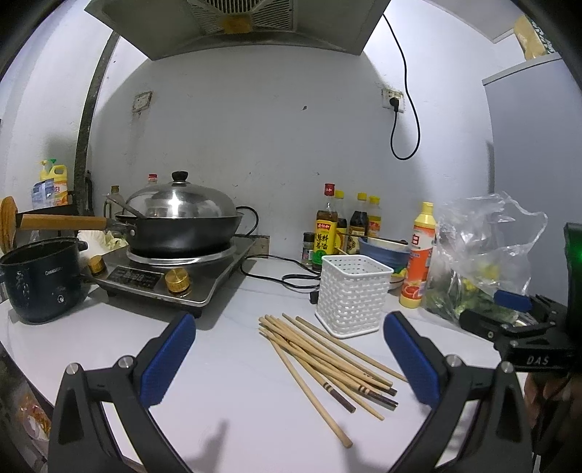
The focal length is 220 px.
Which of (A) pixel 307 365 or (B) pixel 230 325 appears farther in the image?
(B) pixel 230 325

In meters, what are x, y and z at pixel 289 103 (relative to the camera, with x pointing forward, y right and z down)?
(0.670, 0.005, -0.512)

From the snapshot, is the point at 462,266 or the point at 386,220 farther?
the point at 386,220

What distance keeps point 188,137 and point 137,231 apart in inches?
20.73

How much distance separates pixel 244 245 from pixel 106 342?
433 millimetres

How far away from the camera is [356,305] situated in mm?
333

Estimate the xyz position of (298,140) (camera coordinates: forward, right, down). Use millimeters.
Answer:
(704, 35, -368)

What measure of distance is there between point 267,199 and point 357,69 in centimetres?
63.0

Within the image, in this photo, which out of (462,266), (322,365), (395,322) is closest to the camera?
(395,322)

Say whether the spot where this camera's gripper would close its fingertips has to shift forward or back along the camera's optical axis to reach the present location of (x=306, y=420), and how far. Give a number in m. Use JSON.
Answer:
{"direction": "forward", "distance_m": 0.059}

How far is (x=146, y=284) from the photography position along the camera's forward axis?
330mm

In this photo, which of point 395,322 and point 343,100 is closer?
point 395,322

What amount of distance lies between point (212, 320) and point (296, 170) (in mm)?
556

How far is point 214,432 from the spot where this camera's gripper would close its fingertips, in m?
0.173

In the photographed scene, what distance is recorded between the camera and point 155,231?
0.360 m

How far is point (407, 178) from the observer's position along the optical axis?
0.717 m

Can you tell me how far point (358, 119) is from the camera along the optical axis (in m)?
0.677

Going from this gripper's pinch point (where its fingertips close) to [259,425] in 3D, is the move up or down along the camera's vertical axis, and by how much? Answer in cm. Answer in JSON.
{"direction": "down", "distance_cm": 15.1}

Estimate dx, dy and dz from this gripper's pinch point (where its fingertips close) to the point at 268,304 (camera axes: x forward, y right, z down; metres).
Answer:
(0.325, -0.041, 0.083)

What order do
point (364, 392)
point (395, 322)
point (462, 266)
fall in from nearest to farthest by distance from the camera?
point (395, 322) → point (364, 392) → point (462, 266)

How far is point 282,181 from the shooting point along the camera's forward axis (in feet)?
2.420

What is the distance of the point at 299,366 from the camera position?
0.921 ft

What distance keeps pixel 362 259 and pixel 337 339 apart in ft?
0.551

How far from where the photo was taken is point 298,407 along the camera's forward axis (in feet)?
0.681

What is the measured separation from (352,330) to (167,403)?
298mm

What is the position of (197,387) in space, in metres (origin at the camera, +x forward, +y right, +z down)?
(0.218, -0.111, 0.171)

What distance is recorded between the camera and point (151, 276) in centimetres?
34.8
